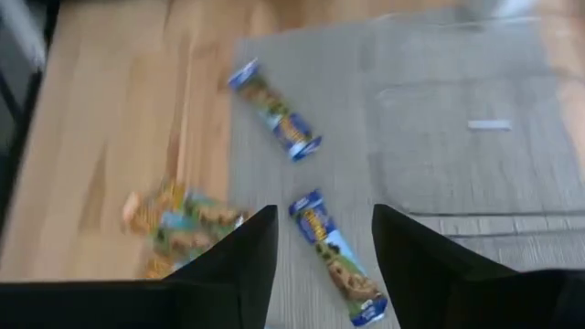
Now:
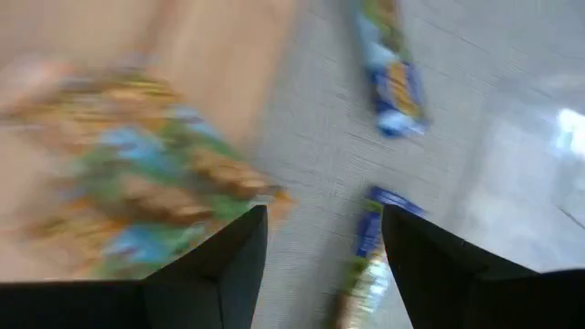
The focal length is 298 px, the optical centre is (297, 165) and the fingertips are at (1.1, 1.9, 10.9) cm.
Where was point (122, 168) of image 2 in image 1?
[168, 231]
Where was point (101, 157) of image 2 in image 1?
[159, 230]
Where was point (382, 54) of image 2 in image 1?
[275, 119]
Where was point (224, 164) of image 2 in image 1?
[212, 210]
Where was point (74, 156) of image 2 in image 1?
[149, 234]
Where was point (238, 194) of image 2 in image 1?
[224, 222]
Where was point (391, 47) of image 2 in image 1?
[278, 113]
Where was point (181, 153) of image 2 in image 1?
[191, 213]
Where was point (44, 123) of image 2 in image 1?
[136, 223]
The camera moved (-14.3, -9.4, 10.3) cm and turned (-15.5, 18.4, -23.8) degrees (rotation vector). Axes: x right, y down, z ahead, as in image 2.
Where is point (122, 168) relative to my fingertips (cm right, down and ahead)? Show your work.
Same point in image 1: (168, 231)
Lens distortion: small
With the camera's turn undone = (168, 231) rotated by (15.5, -18.4, 23.8) degrees = (30, 62)
Disparity in y = 62 - 168 = -106 px
Pixels from centre = 62 - 165 = -103 px
Depth = (focal length * move down - pixels from centre * move ahead) / disparity = (298 * (-9.4) - (-103) * 10.3) / (-106) = (-2801.2 - (-1060.9)) / (-106) = -1740.3 / (-106) = 16.4 cm
Right of the camera = (x - centre x) * depth / focal length = (122 - 297) * 16.4 / 298 = -9.6 cm
Down from the camera = (y - centre y) * depth / focal length = (168 - 165) * 16.4 / 298 = 0.2 cm
Offset = (right, down, depth) - fingertips = (-9.6, 0.2, 16.4) - (1.1, 1.9, 10.9) = (-10.7, -1.7, 5.5) cm
Between the fingers? no
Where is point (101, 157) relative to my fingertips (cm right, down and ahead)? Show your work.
Same point in image 1: (159, 230)
Lens distortion: small
With the camera's turn undone = (159, 230) rotated by (15.5, -18.4, 23.8) degrees = (17, 56)
Disparity in y = 56 - 157 = -101 px
Pixels from centre = 56 - 165 = -109 px
Depth = (focal length * move down - pixels from centre * move ahead) / disparity = (298 * (-9.4) - (-109) * 10.3) / (-101) = (-2801.2 - (-1122.7)) / (-101) = -1678.5 / (-101) = 16.6 cm
Right of the camera: about -11.1 cm
Down from the camera: about -0.4 cm
Offset = (right, down, depth) - fingertips = (-11.1, -0.4, 16.6) - (1.1, 1.9, 10.9) = (-12.2, -2.3, 5.7) cm
Between the fingers? no
